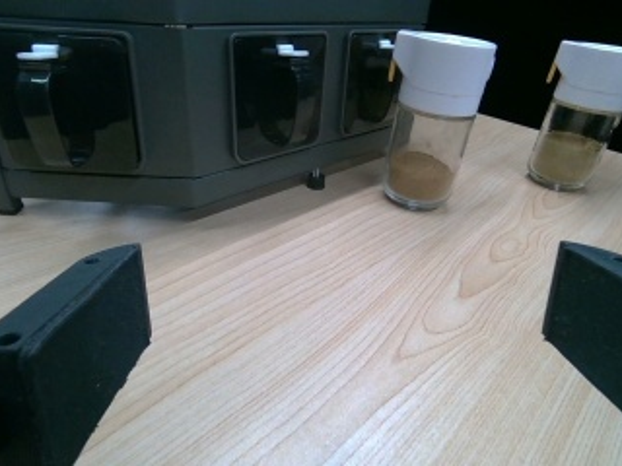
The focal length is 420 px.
(1) Could you check if the spot at (x=442, y=119) is closer to the camera than 18cm? Answer in JSON.
Solution: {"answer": false}
(2) what is distance of the spot at (x=216, y=313) to the camera
In cm, please. Roughly is fine. Answer in JSON.
Solution: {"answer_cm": 22}
(3) How far from the camera would you say the spot at (x=613, y=338) is? In cm, please. Roughly is fine. Answer in JSON.
Solution: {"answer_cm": 8}
